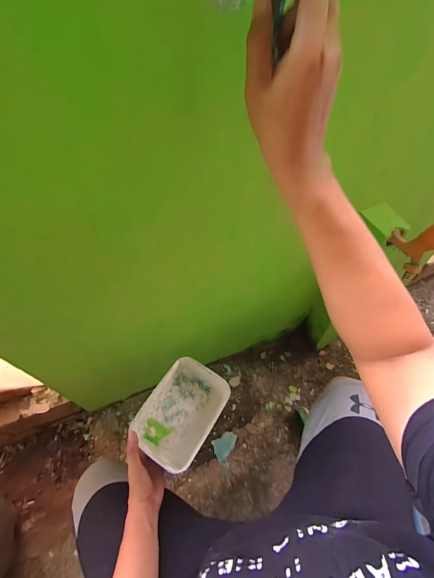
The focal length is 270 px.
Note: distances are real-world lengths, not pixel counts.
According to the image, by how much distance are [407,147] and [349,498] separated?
657 millimetres

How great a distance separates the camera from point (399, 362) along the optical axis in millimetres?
284

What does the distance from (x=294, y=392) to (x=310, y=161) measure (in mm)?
860

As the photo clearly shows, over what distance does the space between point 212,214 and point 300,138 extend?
0.703ft

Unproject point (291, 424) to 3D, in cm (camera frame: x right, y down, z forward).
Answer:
(23.9, 43.5, 88.3)

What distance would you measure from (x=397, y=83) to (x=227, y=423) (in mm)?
898

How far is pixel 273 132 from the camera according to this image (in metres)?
0.242

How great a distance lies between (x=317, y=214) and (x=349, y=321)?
0.127 metres

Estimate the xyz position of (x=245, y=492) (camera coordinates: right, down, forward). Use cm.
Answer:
(7.9, 57.0, 77.0)

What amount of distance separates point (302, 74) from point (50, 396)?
0.900 metres

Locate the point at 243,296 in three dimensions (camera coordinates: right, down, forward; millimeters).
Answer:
(65, 18, 676)

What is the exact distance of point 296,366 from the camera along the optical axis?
1.021 metres

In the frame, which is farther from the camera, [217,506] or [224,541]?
[217,506]

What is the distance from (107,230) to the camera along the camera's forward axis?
0.396 meters

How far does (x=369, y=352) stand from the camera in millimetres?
307

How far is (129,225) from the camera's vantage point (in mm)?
401

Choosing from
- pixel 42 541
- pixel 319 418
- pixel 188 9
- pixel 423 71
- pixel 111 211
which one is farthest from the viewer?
pixel 42 541

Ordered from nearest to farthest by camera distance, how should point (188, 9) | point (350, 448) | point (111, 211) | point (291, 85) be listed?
point (291, 85), point (188, 9), point (111, 211), point (350, 448)

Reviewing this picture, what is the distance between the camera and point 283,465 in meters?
0.807

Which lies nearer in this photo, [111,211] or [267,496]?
[111,211]

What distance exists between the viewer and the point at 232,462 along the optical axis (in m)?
0.817

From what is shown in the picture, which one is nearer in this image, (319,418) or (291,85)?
(291,85)

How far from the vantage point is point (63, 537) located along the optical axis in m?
0.723
